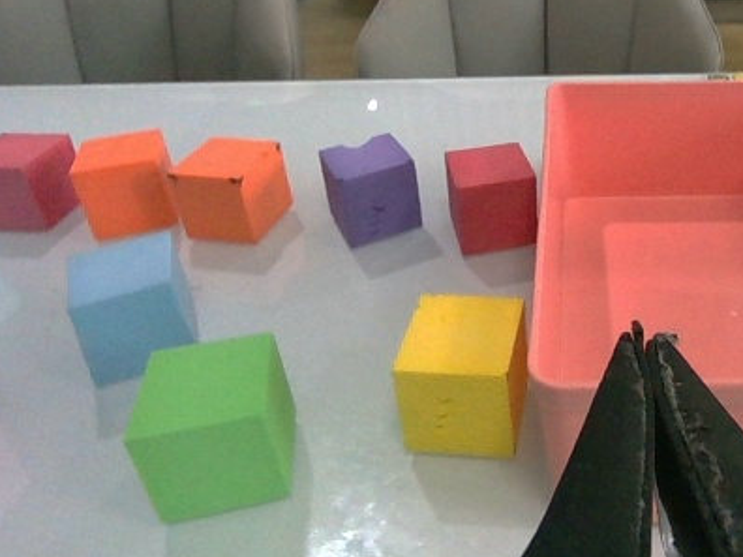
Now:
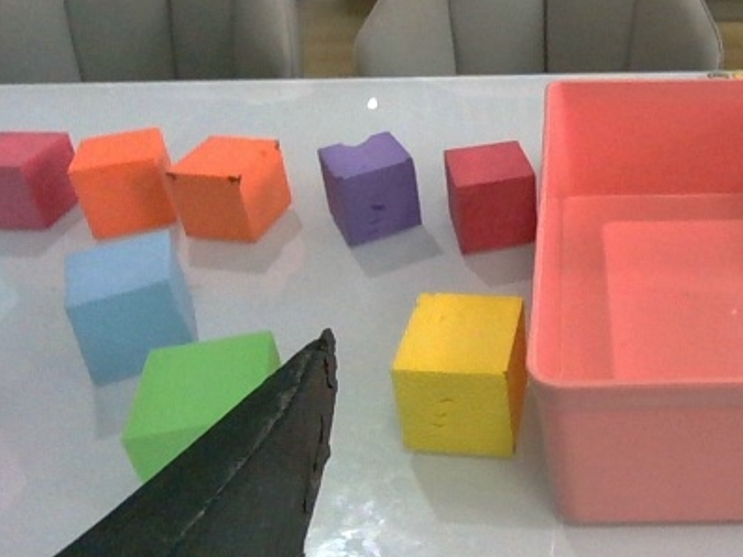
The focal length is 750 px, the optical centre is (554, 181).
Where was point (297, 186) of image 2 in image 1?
[298, 187]
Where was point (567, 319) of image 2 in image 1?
[568, 321]
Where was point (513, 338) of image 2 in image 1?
[514, 339]
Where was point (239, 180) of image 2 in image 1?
[240, 182]
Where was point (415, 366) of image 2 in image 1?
[416, 368]
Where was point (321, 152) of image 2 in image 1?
[322, 154]
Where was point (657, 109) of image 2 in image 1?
[658, 111]
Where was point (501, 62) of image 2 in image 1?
[502, 64]
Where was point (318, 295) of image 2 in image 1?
[319, 296]
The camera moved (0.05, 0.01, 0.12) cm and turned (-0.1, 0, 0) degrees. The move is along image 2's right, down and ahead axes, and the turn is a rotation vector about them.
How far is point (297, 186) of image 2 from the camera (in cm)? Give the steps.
In image 1: (298, 187)
Lens distortion: small
Without the rotation = (298, 187) rotated by (0.1, 0, 0) degrees = (298, 186)
Parallax in x = 298 - 297 = 1 px, too small to triangulate
Depth by eye ≈ 66.2 cm
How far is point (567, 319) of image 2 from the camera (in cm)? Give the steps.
In image 1: (568, 321)
Lens distortion: small
Without the rotation = (568, 321) rotated by (0.1, 0, 0) degrees = (568, 320)
Parallax in x = 568 - 567 = 1 px, too small to triangulate
Depth by eye ≈ 49.9 cm
